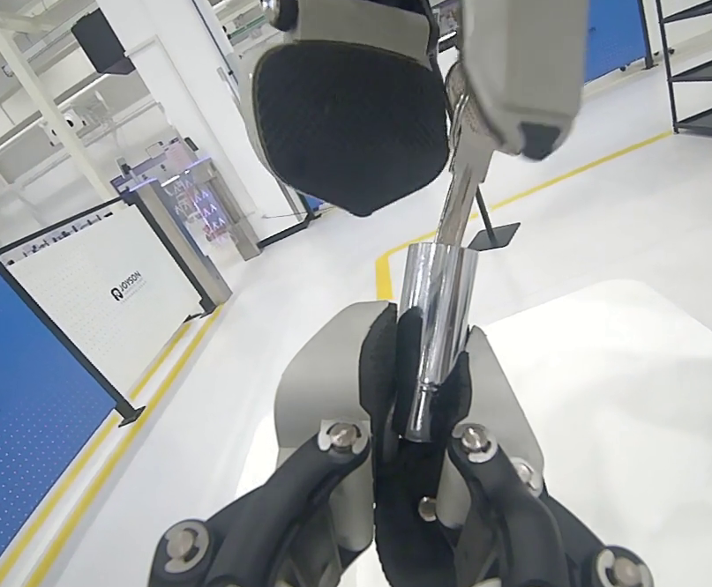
Range to the lock seen at (437, 291), in m? -> 0.11 metres
Which is nearer to the camera, would you say: the surface at (12, 149) or the surface at (559, 410)? -> the surface at (559, 410)
How far back from the lens is the surface at (333, 194), in m? -> 0.13 metres
The surface at (229, 386) vs the surface at (90, 289): is the first one nearer the camera? -> yes
Guess how far the surface at (390, 264) is from the lens. Answer in m. -> 2.91 metres
Checking: how far is the surface at (397, 493) from my camera right now, in m? -> 0.10 metres
